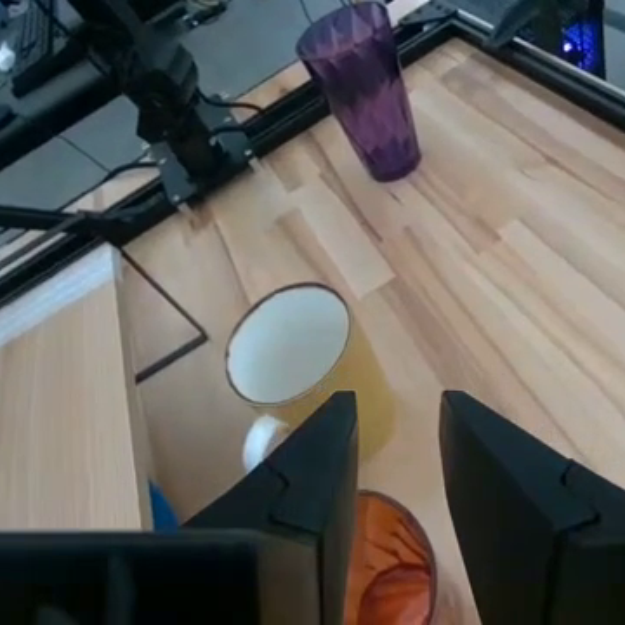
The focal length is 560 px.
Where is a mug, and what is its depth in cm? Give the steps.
Position in the image: (301, 356)
Opposite edges: (233, 390), (378, 362)
Apparent size = √((378 - 233)² + (390 - 362)²) = 148 px
True size ≈ 9.8 cm
Distance = focal length × true size / apparent size = 560 × 9.8 / 148 = 37.1 cm
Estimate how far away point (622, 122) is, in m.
0.53
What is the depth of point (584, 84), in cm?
57.6
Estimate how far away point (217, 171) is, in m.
0.72
